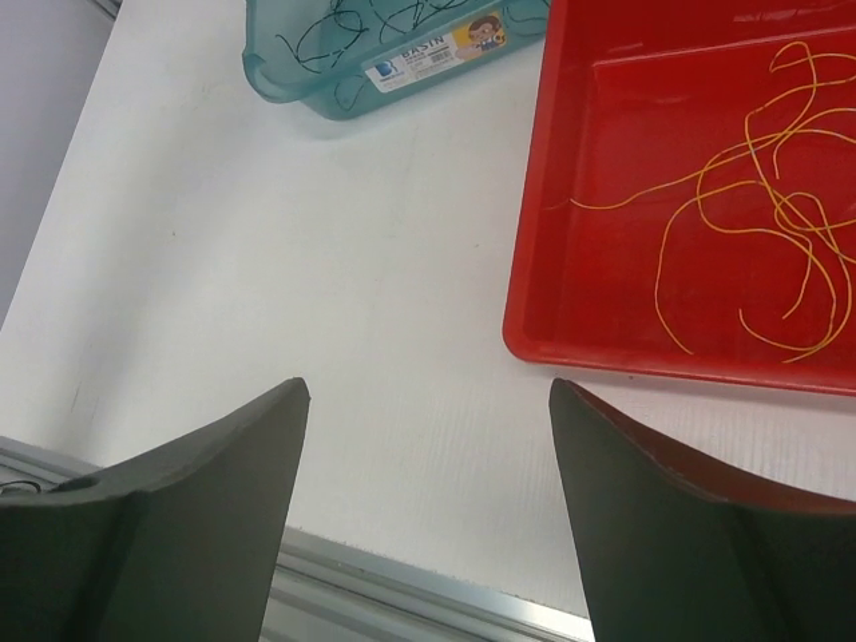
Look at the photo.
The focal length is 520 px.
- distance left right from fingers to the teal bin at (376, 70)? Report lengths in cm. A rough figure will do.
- left: 5 centimeters
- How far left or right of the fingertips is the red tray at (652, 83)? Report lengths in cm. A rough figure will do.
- right: 18 centimeters
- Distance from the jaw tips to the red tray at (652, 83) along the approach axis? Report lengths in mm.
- ~332 millimeters
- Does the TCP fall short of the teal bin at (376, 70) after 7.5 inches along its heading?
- yes
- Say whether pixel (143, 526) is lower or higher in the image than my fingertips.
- lower
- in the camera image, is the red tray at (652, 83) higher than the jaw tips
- yes
